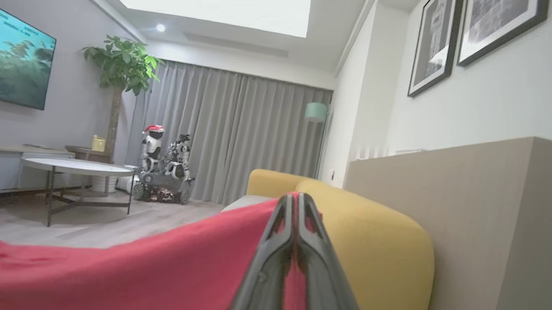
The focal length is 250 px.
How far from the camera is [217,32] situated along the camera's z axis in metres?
3.639

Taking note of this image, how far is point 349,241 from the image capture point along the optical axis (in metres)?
0.591

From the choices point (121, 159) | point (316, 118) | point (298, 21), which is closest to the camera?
point (298, 21)

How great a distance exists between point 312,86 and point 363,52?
71.44 inches

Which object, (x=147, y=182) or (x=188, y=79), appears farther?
(x=188, y=79)

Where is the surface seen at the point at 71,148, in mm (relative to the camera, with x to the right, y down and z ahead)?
(-2185, -69, 2775)

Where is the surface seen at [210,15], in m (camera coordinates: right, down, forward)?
(-0.786, -1.697, 3.255)

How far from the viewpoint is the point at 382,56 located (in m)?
1.981

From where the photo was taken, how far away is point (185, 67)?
162.45 inches

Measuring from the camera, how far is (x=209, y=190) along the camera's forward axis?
394.0 cm

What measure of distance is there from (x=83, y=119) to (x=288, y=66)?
9.137 feet

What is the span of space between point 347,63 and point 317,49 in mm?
562

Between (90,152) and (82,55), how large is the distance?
113.8 centimetres

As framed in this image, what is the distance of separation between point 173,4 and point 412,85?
9.716ft

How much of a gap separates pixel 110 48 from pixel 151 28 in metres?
0.939

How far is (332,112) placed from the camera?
3.496 m

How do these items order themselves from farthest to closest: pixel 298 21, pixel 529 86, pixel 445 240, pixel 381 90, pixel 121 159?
pixel 121 159 > pixel 298 21 > pixel 381 90 > pixel 529 86 > pixel 445 240

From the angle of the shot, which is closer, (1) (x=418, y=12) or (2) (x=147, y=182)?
(1) (x=418, y=12)

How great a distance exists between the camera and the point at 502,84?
0.856 metres

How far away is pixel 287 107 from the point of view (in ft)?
13.099

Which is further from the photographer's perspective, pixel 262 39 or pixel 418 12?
pixel 262 39

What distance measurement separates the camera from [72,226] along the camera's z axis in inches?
75.79

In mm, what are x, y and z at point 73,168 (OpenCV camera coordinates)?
(-1525, 103, 1941)
